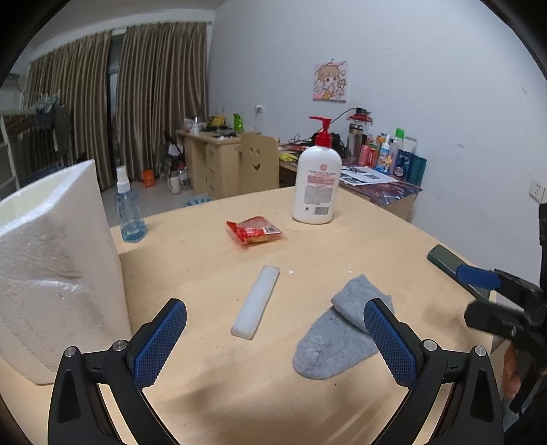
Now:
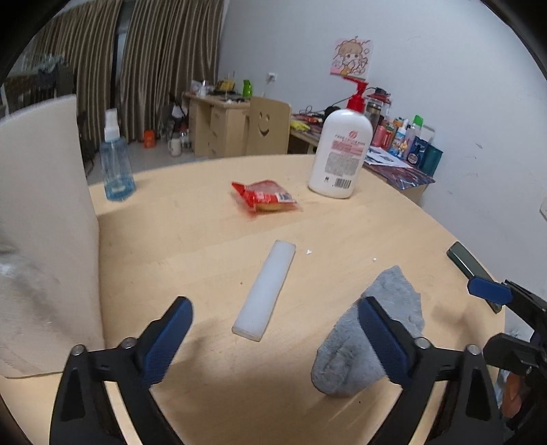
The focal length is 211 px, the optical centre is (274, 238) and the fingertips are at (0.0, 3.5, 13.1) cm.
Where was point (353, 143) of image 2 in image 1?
[325, 175]
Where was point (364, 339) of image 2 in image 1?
[335, 333]
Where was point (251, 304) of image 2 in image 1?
[244, 313]
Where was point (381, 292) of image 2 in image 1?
[348, 296]
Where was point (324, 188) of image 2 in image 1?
[306, 217]
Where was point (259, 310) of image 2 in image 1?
[250, 317]
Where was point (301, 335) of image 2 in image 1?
[284, 334]
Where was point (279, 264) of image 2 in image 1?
[266, 283]
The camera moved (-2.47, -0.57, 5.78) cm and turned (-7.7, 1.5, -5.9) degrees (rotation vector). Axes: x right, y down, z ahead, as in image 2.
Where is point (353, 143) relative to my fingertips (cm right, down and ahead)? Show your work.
In image 1: (325, 175)
Lens distortion: too large to triangulate
Depth by eye ≈ 27.0 cm
Right of the camera ≈ 11.4 cm
Down from the camera ≈ -13.7 cm
Offset = (right, down, depth) - fingertips = (11.4, -13.7, 27.0) - (0.0, 3.5, 13.1) = (11.4, -17.2, 13.9) cm
Between the fingers? no
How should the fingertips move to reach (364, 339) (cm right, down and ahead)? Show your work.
In image 1: (335, 333)
Lens distortion: too large to triangulate
Depth by eye ≈ 14.5 cm
Right of the camera ≈ 7.3 cm
Down from the camera ≈ 8.1 cm
Offset = (right, down, depth) - fingertips = (7.3, 8.1, 14.5) - (0.0, 3.5, 13.1) = (7.3, 4.6, 1.4) cm
Between the fingers? no
